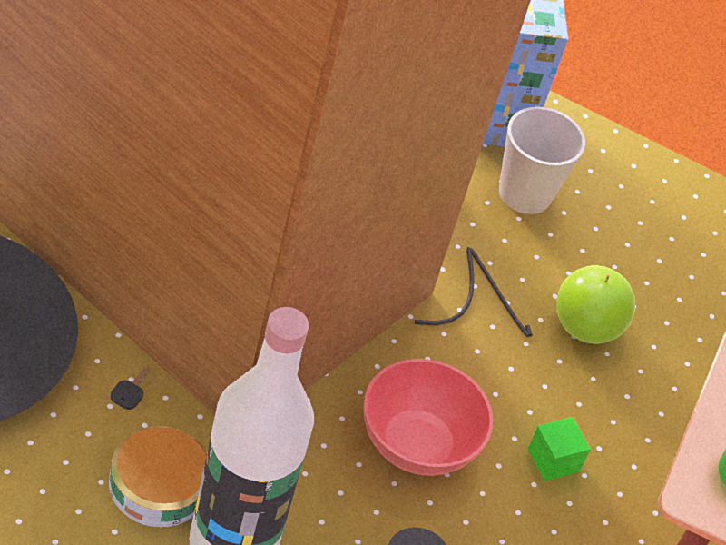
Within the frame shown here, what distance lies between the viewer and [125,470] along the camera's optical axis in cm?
160.8

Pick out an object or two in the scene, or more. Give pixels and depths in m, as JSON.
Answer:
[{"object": "cube", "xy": [559, 449], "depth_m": 1.705}, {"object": "bottle", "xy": [257, 444], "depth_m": 1.457}]

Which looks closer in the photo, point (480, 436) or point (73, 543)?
point (73, 543)

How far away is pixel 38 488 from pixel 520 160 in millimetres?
574

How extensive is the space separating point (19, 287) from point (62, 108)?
202 millimetres

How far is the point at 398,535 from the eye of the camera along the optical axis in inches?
62.18

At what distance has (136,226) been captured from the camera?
1635 millimetres

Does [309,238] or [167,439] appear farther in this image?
[167,439]

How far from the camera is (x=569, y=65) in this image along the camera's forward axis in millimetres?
3159

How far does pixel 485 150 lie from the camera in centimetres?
197.9

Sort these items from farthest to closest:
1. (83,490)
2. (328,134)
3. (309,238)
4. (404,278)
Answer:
(404,278) → (83,490) → (309,238) → (328,134)

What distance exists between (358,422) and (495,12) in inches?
16.41

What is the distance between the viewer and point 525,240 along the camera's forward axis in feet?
6.261

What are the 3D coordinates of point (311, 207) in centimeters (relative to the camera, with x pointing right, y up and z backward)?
(-4.0, 5.0, -148.2)

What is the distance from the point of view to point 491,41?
5.070 feet

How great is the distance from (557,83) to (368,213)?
159.7cm

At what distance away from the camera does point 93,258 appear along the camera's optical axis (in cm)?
171.3

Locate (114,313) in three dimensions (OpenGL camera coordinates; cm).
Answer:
(-22.5, -3.7, -173.7)
